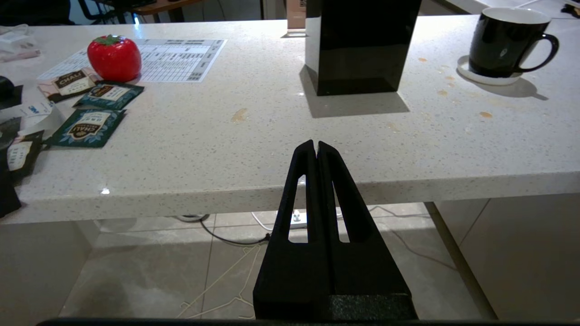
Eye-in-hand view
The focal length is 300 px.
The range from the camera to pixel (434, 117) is 42 cm.
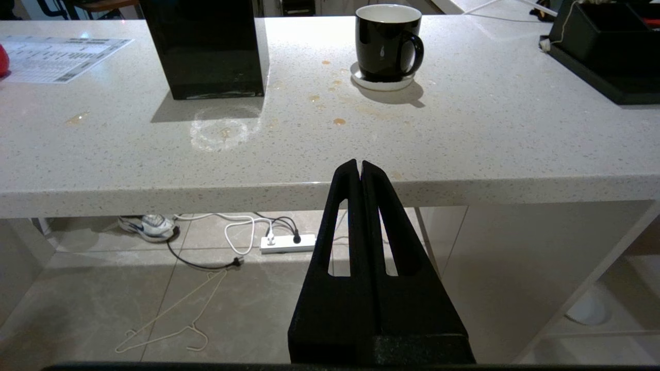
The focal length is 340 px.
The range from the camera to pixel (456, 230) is 99 cm.
